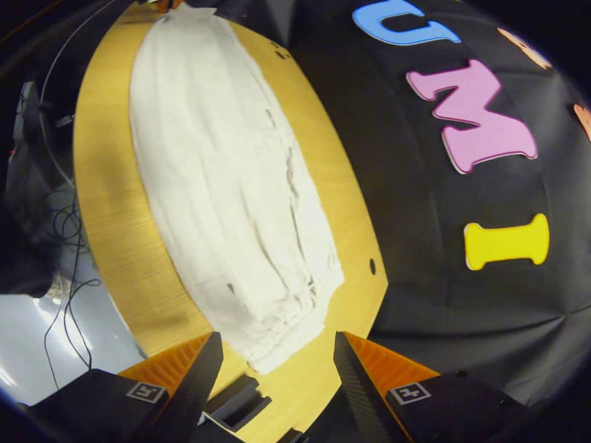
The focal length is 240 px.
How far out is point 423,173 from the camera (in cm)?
61.7

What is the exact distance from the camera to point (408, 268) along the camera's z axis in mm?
752

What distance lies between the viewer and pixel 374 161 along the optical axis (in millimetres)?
714

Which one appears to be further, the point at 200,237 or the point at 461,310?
the point at 461,310

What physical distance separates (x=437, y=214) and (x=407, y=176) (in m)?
0.16

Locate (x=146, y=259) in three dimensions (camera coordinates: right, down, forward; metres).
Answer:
(-0.132, 0.037, 0.174)

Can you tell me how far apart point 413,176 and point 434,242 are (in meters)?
0.25

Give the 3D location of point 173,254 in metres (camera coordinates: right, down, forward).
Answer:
(-0.115, 0.034, 0.196)

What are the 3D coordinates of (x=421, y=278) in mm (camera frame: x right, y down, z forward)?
(458, 221, 725)

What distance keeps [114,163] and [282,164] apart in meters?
0.26

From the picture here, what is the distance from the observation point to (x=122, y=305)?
141mm

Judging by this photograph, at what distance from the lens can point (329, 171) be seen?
61.4 centimetres

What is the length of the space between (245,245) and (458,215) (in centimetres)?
64.3

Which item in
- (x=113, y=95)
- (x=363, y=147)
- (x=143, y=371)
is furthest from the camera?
(x=363, y=147)

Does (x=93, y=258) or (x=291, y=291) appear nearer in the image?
(x=93, y=258)

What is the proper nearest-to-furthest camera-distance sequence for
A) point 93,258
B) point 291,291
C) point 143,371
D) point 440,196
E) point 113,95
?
point 143,371 < point 93,258 < point 113,95 < point 291,291 < point 440,196

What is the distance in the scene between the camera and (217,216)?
23.7 centimetres

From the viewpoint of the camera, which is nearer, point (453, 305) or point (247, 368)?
point (247, 368)

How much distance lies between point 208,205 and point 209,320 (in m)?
0.14

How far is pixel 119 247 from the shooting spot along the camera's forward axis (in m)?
0.15

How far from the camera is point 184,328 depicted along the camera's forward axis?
0.18m

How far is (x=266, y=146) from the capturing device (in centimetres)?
35.0

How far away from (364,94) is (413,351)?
38.50 inches
